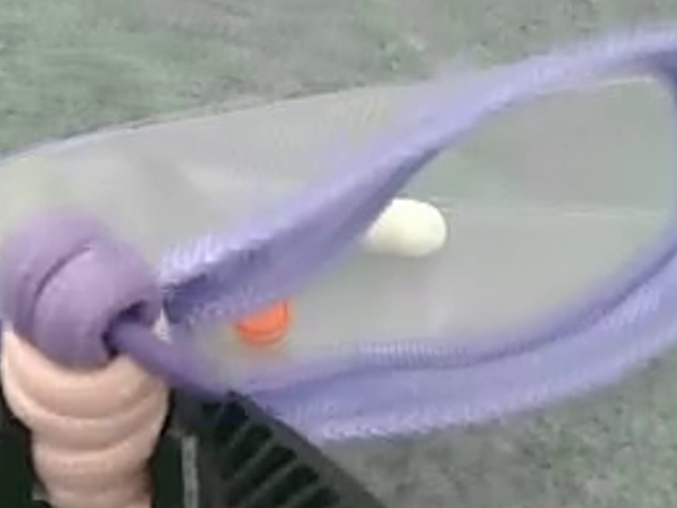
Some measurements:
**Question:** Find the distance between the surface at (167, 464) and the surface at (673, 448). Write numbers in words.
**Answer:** two hundred seventy-five millimetres

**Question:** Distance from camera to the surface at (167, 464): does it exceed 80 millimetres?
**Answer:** yes

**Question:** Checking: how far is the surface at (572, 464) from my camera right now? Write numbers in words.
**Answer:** three hundred sixty millimetres

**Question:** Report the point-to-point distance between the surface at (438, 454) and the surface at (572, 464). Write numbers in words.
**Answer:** forty millimetres

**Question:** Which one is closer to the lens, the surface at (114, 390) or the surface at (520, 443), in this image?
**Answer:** the surface at (114, 390)

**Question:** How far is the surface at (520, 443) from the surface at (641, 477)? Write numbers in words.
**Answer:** thirty-seven millimetres

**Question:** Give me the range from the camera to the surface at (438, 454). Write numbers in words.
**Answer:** three hundred forty-five millimetres

